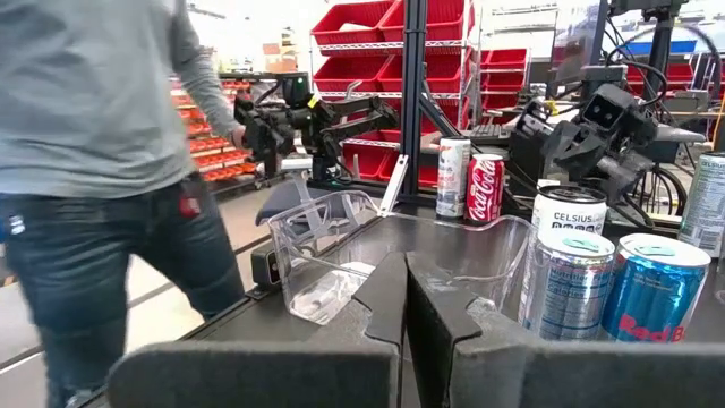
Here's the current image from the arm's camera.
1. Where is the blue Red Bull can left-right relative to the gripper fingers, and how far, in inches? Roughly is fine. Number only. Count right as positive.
+7
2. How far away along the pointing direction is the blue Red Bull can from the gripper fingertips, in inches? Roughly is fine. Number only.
5
